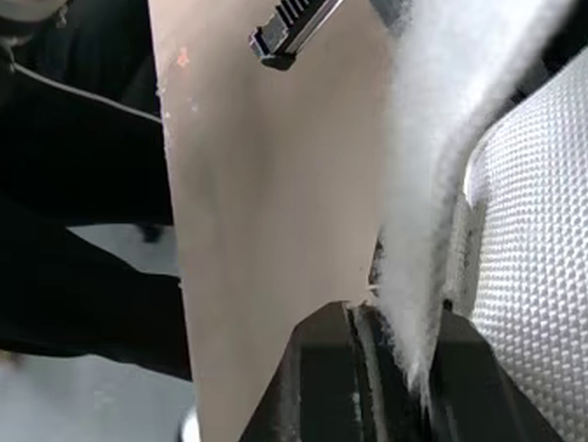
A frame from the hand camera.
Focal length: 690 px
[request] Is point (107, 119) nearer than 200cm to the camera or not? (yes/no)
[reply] yes
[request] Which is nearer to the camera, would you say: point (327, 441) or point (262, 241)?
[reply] point (327, 441)
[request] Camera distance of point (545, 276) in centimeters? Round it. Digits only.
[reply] 9
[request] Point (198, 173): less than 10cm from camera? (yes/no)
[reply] no
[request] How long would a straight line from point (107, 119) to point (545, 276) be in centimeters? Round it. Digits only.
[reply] 81
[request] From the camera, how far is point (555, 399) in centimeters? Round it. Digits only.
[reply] 8
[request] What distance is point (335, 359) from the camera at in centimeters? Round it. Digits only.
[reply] 7
